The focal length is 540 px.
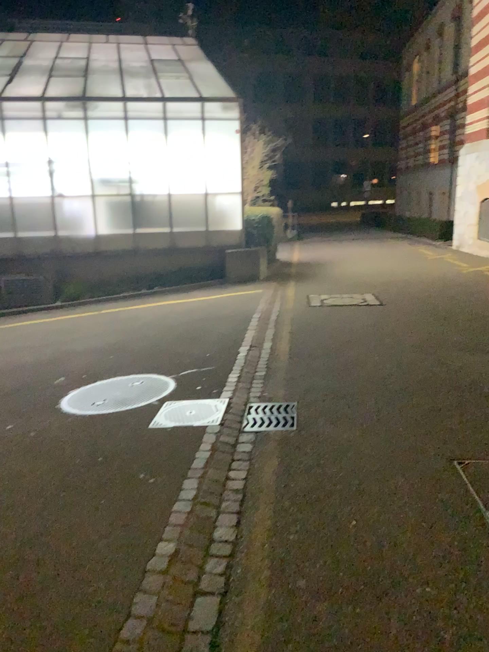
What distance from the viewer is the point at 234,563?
234 cm

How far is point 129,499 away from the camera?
2850 mm

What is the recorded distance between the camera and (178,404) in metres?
4.24

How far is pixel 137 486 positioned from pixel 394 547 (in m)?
1.38

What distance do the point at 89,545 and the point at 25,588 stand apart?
0.33 meters

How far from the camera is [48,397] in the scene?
4742 millimetres

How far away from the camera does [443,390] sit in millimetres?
4344

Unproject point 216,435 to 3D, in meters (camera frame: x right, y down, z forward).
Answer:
(-0.18, 0.78, 3.64)

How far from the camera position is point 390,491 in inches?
112

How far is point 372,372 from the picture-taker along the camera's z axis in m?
4.80

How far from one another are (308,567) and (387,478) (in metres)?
0.88

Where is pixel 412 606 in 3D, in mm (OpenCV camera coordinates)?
(635, 1079, 2041)

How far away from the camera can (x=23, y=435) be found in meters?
3.89

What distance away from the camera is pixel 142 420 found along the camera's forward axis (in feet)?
13.1

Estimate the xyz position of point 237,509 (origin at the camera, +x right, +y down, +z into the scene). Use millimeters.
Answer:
(-33, 968, 2760)

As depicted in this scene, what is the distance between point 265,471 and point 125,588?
1154mm

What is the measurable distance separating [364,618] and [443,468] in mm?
1279
